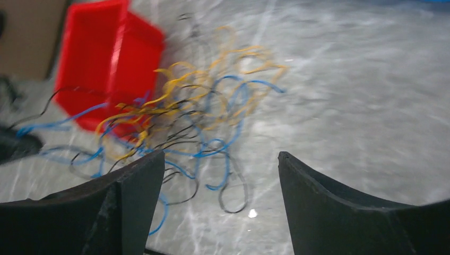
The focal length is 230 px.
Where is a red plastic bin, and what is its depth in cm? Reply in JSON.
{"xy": [113, 66], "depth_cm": 27.6}
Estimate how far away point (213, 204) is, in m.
0.289
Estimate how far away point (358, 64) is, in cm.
23.4
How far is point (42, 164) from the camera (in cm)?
45.5
